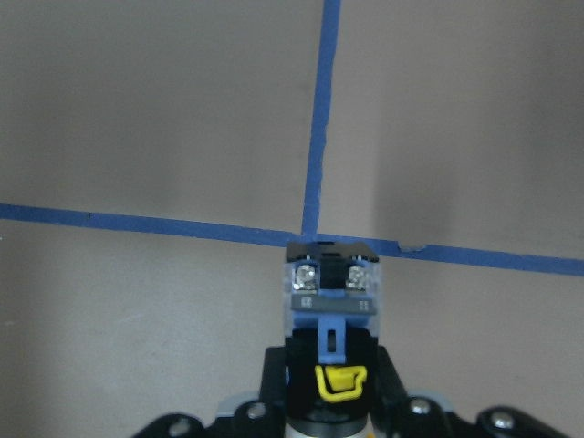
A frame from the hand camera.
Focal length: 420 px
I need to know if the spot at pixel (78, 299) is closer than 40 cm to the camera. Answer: Yes.
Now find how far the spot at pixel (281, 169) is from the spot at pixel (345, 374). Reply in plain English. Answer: Straight line: 15.3 cm.
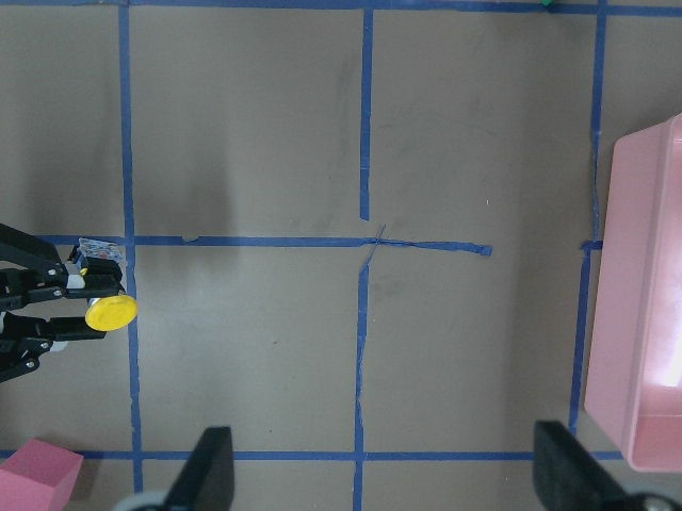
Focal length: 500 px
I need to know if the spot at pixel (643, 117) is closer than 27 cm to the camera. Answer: No.
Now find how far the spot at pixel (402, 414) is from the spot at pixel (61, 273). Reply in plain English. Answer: Straight line: 36.3 cm.
